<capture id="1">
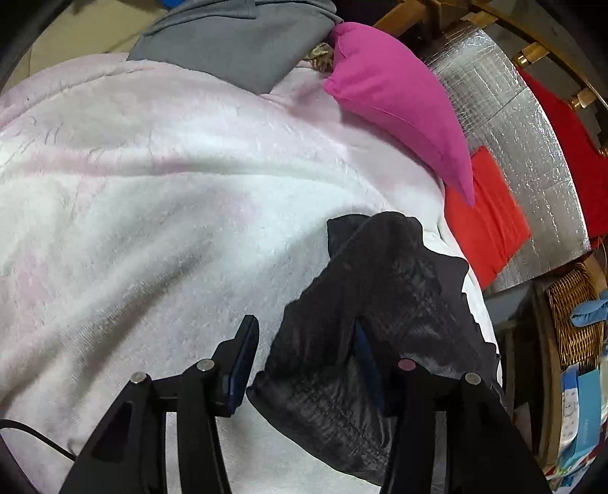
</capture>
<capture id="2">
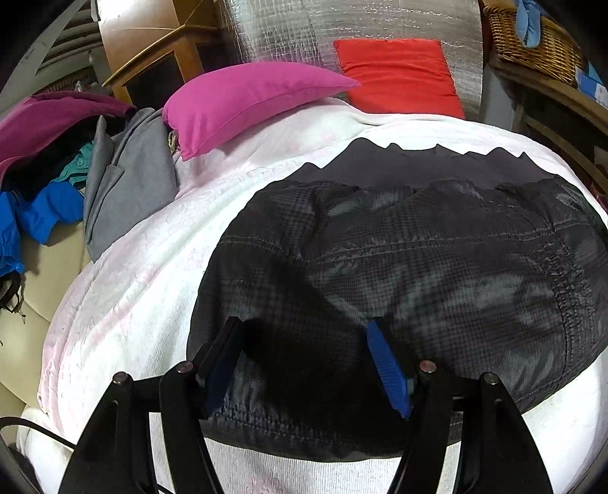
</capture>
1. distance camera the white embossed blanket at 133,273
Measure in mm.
292 millimetres.
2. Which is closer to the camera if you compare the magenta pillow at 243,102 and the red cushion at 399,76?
The magenta pillow.
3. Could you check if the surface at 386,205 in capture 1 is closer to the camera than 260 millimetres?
No.
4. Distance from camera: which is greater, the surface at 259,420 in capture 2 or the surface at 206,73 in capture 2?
The surface at 206,73 in capture 2.
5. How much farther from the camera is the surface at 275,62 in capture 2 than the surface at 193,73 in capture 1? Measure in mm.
184 millimetres.
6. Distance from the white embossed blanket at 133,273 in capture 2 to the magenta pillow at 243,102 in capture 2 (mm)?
346 millimetres.
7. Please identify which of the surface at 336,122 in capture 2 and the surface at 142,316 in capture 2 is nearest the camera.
The surface at 142,316 in capture 2.
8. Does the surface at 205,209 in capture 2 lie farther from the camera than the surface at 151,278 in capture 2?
Yes.
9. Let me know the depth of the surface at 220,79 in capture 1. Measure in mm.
247 millimetres.
